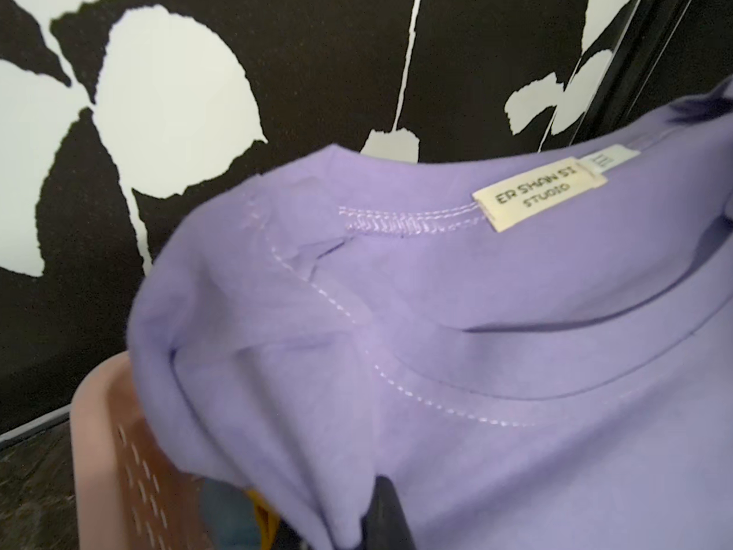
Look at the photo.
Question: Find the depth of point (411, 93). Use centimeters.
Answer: 27 cm.

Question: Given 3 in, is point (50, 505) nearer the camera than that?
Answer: No.

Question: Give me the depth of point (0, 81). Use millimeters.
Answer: 141 mm.

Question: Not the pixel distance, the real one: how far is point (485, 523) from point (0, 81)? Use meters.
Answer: 0.22 m.

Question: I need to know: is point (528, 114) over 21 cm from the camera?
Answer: Yes.

